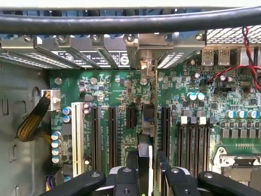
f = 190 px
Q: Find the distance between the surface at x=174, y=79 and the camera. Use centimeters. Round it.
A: 22
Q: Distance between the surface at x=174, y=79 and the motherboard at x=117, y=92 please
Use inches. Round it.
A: 3
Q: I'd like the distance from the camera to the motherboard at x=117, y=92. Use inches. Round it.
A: 9
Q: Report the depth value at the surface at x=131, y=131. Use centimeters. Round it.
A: 23
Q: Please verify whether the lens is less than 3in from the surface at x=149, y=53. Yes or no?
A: No.
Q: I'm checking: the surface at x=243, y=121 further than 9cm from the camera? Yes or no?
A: Yes.
